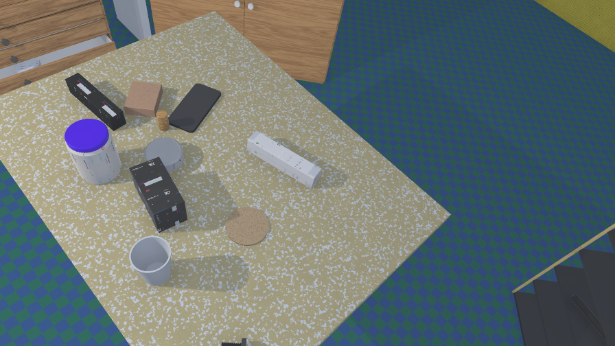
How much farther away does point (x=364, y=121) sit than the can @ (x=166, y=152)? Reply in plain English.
The distance from the camera to point (x=364, y=121) exceeds that to the can @ (x=166, y=152) by 1.206 m.
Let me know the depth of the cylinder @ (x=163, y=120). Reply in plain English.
Relative to the camera, the cylinder @ (x=163, y=120) sits at a depth of 1.049 m.
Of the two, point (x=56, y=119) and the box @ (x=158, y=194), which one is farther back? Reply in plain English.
When point (x=56, y=119) and the box @ (x=158, y=194) are compared by camera distance, the farther is point (x=56, y=119).
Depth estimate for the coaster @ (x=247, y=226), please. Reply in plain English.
The z-distance from the camera to the coaster @ (x=247, y=226) is 0.964 m.
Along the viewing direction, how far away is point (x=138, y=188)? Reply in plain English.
The distance between the lens and point (x=138, y=188) is 0.920 m.
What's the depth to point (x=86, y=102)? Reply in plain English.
The camera sees point (x=86, y=102) at a depth of 1.066 m.
